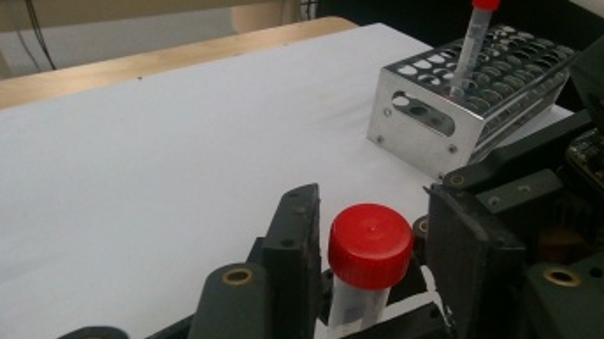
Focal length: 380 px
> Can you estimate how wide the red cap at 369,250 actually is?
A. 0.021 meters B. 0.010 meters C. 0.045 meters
A
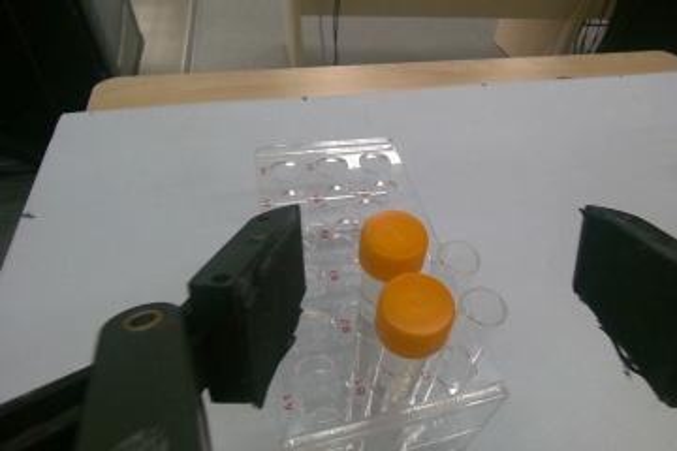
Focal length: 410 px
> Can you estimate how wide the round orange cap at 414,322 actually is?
0.020 meters
